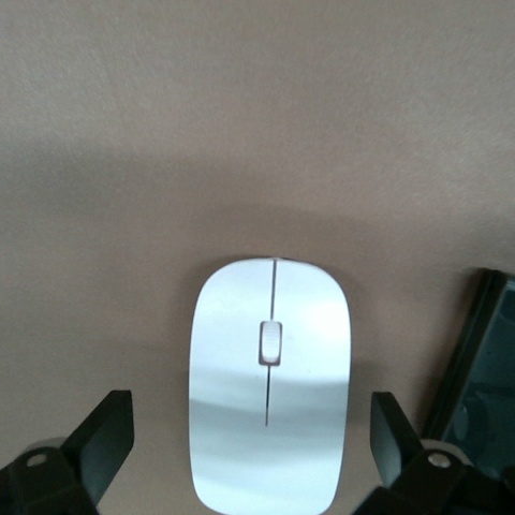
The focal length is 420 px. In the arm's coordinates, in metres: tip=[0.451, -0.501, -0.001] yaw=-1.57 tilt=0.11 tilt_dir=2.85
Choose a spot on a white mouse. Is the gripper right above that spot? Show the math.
White mouse: pixel (269, 381)
Spot straight below the gripper: (251, 419)
Gap right in the picture: about 0.009 m
Gap up in the picture: about 0.028 m
Picture right, in the arm's axes = (cos(yaw), sin(yaw)) = (cos(-1.57), sin(-1.57)) = (0.001, -1.000)
Picture up, in the arm's axes = (-sin(yaw), cos(yaw)) = (1.000, 0.001)
Move = gap right * picture right + gap up * picture up = 0.009 * (0.001, -1.000) + 0.028 * (1.000, 0.001) = (0.028, -0.009) m
Goal = tip + move = (0.451, -0.501) + (0.028, -0.009) = (0.479, -0.510) m
Length of the move = sqrt(0.028^2 + (-0.009)^2) = 0.029 m
Lined up (within 0.02 m)? 0.029 >= 0.02, so no
